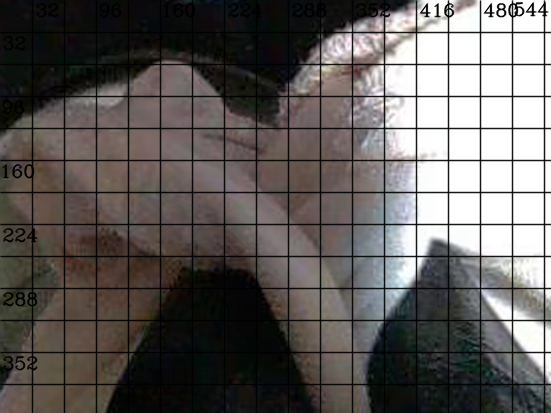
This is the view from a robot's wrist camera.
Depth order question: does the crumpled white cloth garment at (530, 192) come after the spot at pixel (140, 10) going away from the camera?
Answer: No.
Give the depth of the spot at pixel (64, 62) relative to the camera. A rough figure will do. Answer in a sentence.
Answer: Seen from the camera, the spot at pixel (64, 62) lies at a depth of 328mm.
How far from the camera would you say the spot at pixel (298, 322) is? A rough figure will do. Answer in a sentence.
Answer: From the look of it, the spot at pixel (298, 322) is 64mm from the camera.
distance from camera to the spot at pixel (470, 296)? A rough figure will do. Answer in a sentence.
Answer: In this image, the depth of the spot at pixel (470, 296) is roughly 73mm.
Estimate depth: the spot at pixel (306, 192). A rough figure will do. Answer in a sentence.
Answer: In camera coordinates, the spot at pixel (306, 192) has a depth of 80mm.
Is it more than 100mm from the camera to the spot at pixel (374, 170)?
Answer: No.
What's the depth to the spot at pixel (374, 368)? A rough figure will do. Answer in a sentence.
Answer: From the look of it, the spot at pixel (374, 368) is 67mm from the camera.
